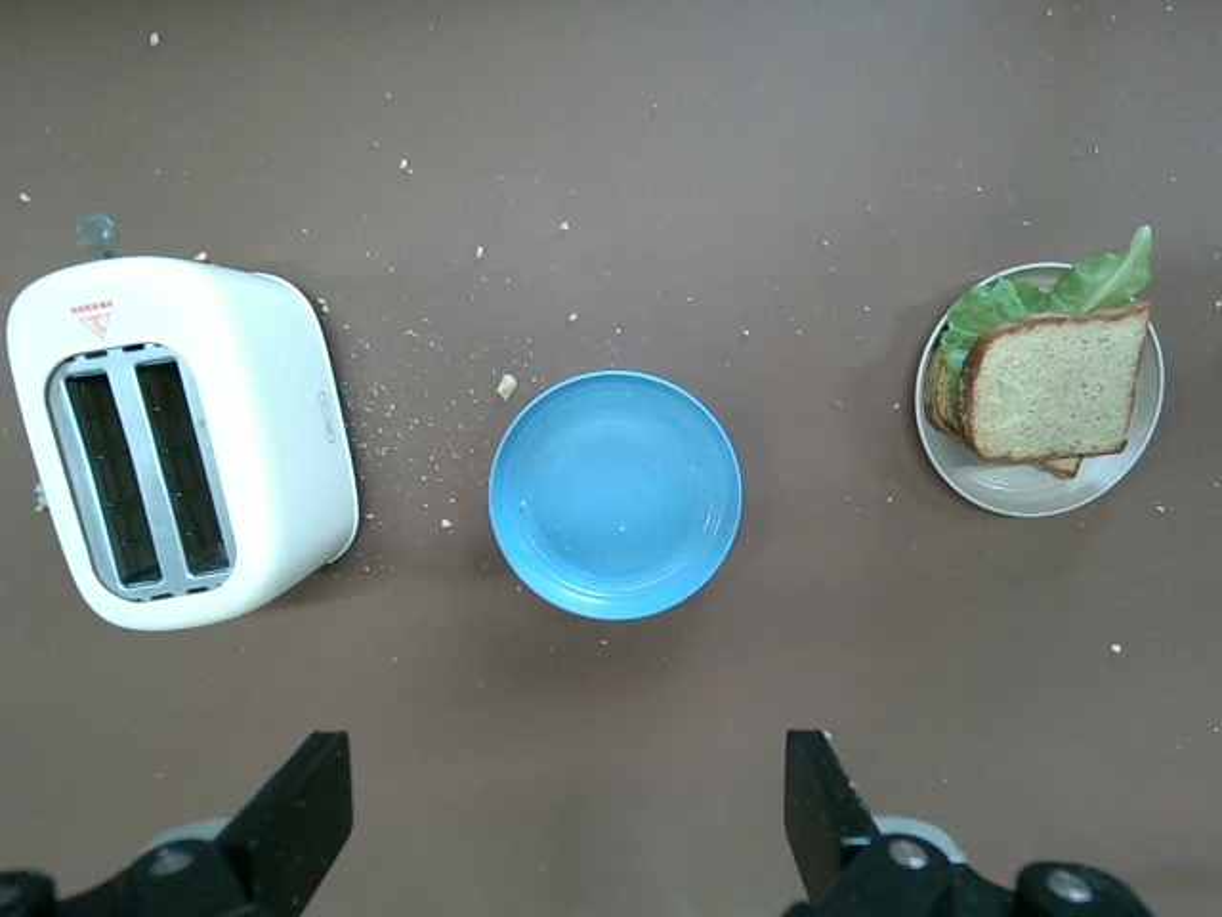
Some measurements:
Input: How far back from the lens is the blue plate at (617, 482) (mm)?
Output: 595 mm
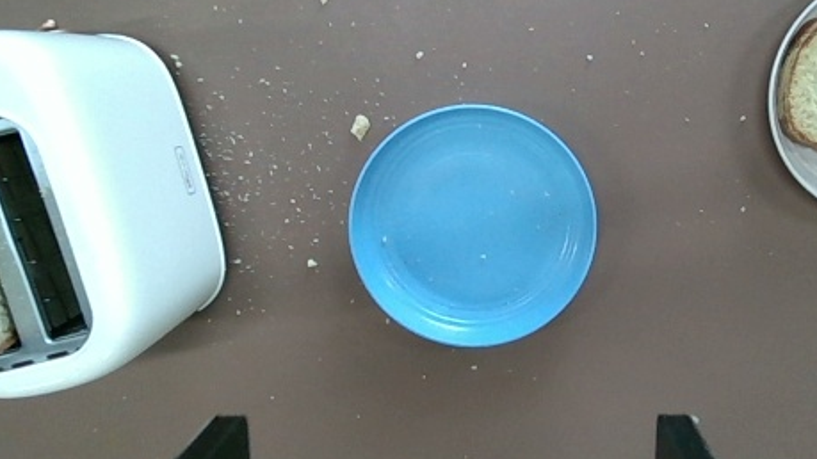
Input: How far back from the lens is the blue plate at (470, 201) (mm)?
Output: 565 mm
